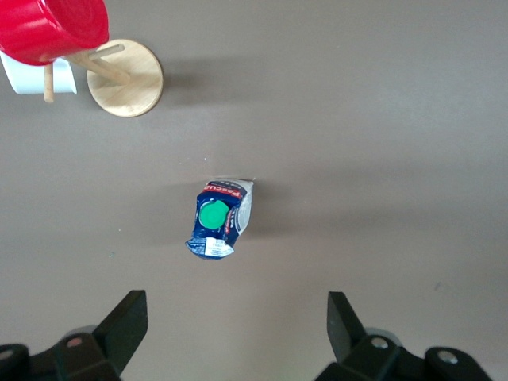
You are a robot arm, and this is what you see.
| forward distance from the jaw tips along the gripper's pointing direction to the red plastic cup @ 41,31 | 89 millimetres. |
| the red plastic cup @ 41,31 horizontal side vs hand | Left. |
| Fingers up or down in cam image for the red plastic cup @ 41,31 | Up. |
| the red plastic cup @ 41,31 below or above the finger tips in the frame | Above. |
